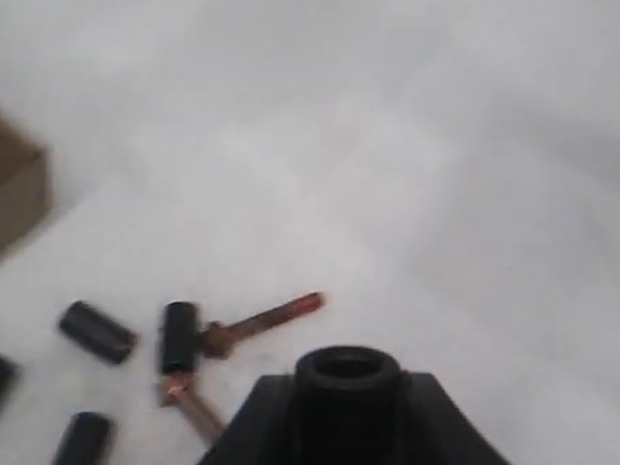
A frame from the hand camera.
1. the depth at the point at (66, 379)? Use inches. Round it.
14 in from the camera.
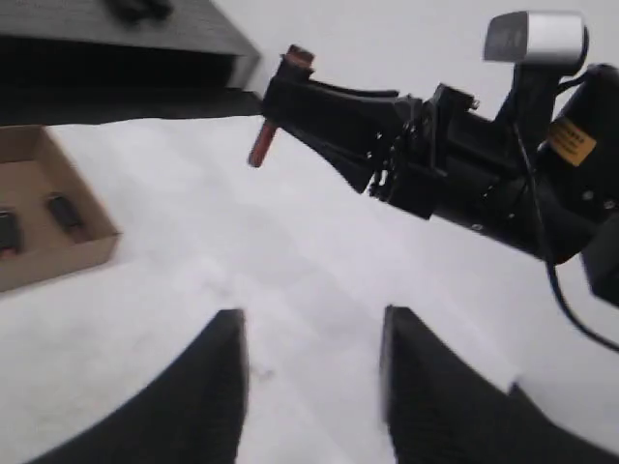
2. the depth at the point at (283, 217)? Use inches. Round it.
28 in from the camera.
